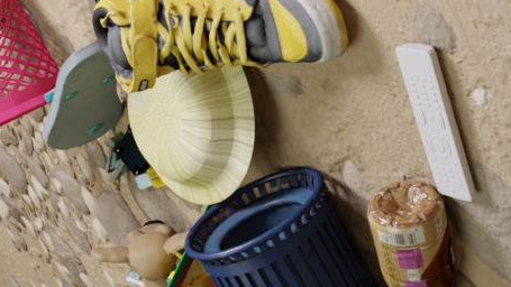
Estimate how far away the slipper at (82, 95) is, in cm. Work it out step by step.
Edge pixels: (82, 48), (82, 145)
True size across the view: about 10.6 cm
Size in the image = 145 - 48 = 97 px
Focal length: about 1030 px
Distance from the camera = focal length * true size / size in the image = 1030 * 10.6 / 97 = 112.6 cm
